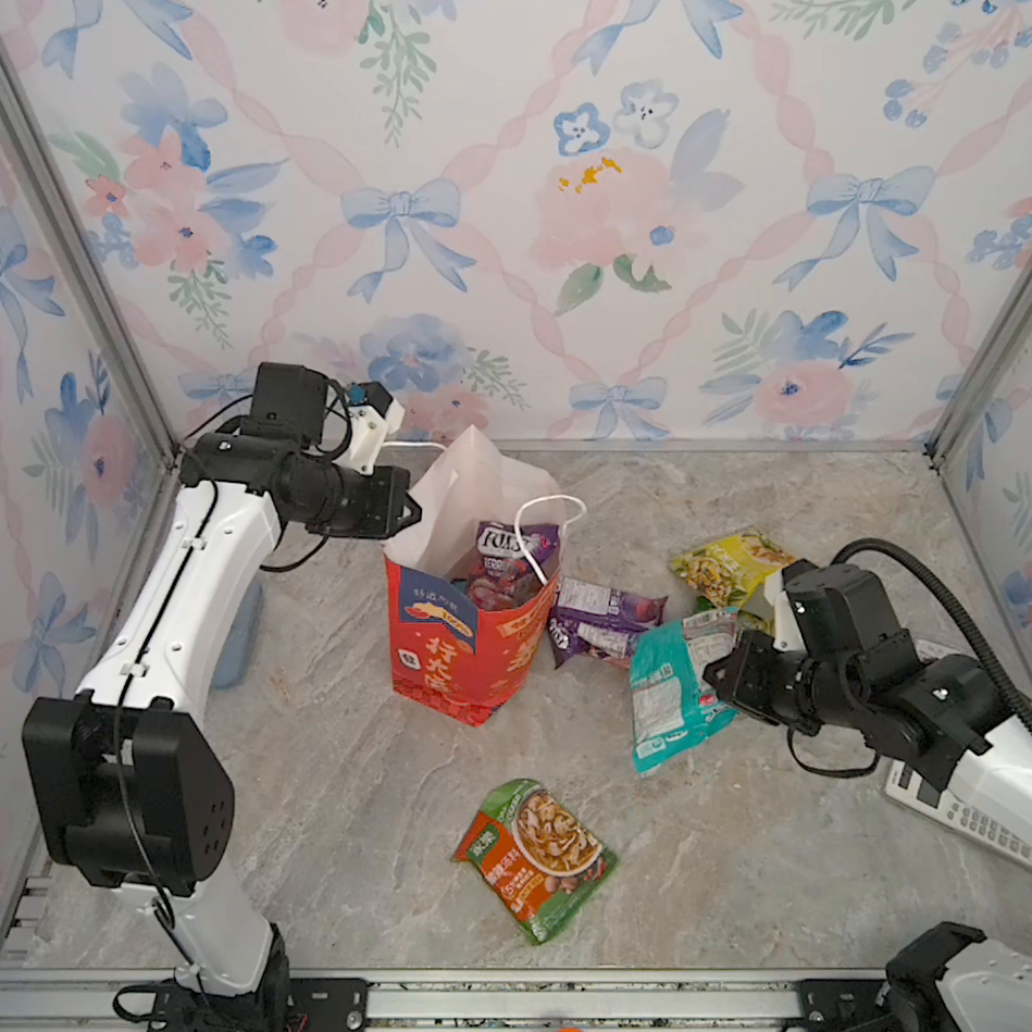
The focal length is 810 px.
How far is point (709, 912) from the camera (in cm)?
81.8
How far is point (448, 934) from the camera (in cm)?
80.7
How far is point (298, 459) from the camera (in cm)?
61.3
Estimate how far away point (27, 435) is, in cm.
93.6
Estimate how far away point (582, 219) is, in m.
0.99
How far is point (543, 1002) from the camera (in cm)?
77.5
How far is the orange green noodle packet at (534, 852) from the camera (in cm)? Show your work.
Physical size ≈ 11.6 cm
Edge pixels: (495, 892), (573, 813)
Size in the image = √((573 − 495)² + (892 − 813)²) = 111 px
Depth = focal length × physical size ÷ size in the image = 810 × 11.6 ÷ 111 = 84.6 cm
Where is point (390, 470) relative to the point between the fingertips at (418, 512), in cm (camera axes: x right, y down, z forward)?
-1.3, -3.6, -10.5
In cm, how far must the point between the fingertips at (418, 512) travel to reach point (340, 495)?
14.1
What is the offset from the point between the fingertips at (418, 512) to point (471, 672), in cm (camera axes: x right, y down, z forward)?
5.4, 17.2, 3.4
